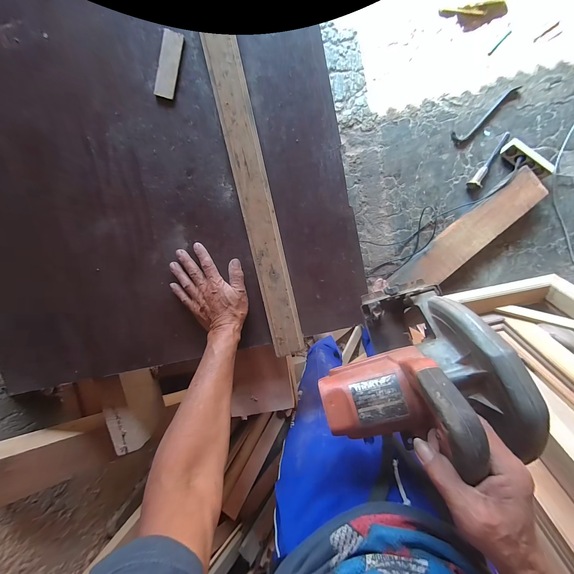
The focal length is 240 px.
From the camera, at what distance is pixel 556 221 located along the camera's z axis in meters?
1.02

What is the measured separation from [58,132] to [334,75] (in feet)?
3.48

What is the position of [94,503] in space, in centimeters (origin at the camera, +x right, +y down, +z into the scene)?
(-58.7, 66.1, 74.2)

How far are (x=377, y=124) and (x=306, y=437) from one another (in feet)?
3.91

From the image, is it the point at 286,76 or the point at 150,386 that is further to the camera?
the point at 150,386

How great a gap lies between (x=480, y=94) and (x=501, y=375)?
1270 mm

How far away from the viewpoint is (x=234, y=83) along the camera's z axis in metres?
0.40

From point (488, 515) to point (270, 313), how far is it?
1.153 ft

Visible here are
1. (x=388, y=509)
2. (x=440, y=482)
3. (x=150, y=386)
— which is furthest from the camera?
(x=150, y=386)

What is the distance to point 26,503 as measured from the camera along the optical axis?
591 millimetres

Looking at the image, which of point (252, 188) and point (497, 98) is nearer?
point (252, 188)

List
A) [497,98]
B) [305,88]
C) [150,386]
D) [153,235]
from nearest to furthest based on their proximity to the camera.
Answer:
1. [305,88]
2. [153,235]
3. [150,386]
4. [497,98]

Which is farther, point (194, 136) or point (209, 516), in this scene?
point (194, 136)

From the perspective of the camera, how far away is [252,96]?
1.365 ft

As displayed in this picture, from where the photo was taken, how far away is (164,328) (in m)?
0.47

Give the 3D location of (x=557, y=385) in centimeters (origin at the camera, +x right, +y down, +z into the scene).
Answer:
(92.8, 34.0, 83.6)

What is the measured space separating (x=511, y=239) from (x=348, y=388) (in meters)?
1.19

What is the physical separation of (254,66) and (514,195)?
44.04 inches

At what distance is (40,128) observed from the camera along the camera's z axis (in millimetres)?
445

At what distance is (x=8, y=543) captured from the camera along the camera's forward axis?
1.801ft

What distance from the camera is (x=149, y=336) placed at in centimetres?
48.3

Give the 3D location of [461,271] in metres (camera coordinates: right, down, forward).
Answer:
(0.758, -0.067, 1.054)

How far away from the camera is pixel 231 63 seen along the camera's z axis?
1.308 ft
